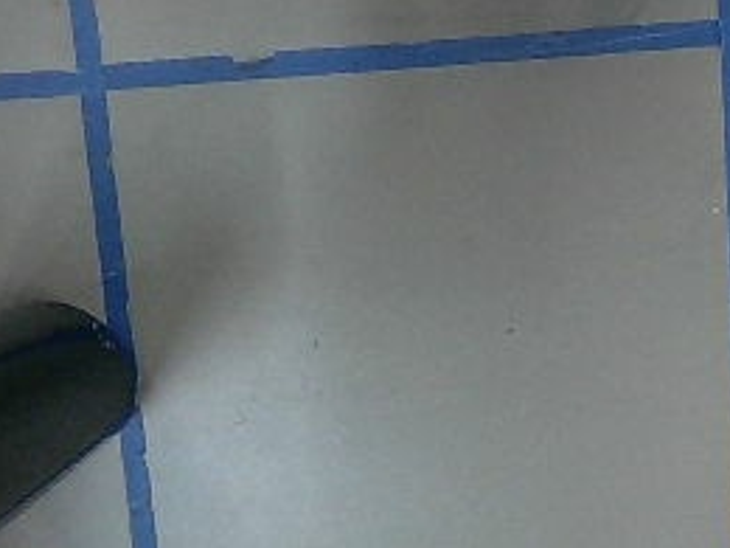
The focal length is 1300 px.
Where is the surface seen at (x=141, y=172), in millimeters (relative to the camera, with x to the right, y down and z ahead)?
(-84, -39, 519)

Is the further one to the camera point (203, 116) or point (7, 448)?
point (203, 116)

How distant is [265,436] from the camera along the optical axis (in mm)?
531

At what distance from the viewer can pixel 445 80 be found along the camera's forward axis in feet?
1.615

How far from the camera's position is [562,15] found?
480mm

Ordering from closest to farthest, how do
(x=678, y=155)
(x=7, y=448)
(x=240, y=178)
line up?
(x=7, y=448), (x=678, y=155), (x=240, y=178)

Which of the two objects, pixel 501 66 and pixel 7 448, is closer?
pixel 7 448

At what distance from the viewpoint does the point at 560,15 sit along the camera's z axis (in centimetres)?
48.0

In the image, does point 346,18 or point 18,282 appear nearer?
point 346,18

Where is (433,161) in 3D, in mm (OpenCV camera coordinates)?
(26, -43, 499)

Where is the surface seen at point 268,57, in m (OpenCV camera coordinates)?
(-0.036, -0.082, 0.502)

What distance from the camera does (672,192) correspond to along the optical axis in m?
0.485

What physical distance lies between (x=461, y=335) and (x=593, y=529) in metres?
0.095

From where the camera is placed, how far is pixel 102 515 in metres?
0.548

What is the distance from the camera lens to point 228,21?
1.648ft

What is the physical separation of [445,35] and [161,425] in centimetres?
19.1

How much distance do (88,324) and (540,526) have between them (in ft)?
0.628

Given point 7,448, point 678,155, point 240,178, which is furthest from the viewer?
point 240,178

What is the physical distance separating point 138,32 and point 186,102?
31 millimetres

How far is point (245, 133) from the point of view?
50.9cm

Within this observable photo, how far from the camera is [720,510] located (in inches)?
19.85

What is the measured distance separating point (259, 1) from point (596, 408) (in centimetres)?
20.3

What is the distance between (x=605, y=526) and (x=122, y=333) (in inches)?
8.07
